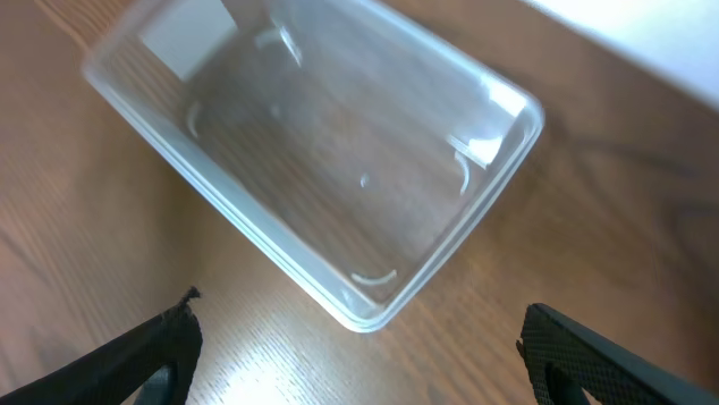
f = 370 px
For this image, determine the depth of the surface at (669, 332). In centimeters, please. Number only. 27.8
Is the surface at (213, 202) further back in the scene than the surface at (561, 101)? No.
Report the depth value at the surface at (704, 347). In centimeters, please. Number only. 27.3
How far from the camera would you say the surface at (163, 256) is (centimeters)? Number only. 35.0
Please tell me the depth of the surface at (94, 145) as seen from the camera. In centimeters, please. Number only. 39.3
